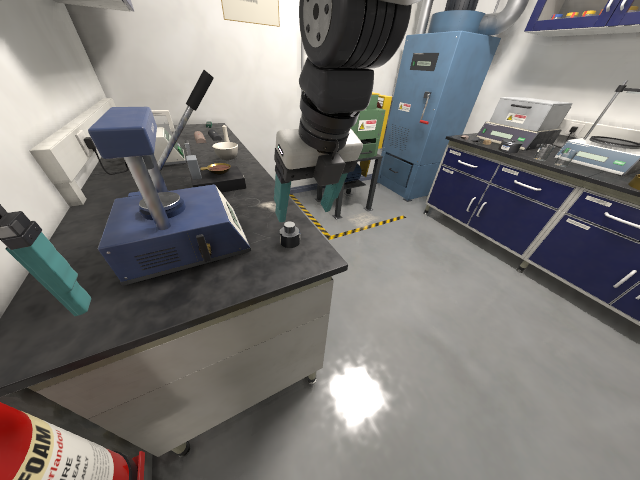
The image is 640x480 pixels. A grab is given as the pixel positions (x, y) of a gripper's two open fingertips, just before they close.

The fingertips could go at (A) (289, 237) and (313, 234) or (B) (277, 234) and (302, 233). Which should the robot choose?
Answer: B

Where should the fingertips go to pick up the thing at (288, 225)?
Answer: [[277, 235], [302, 233]]

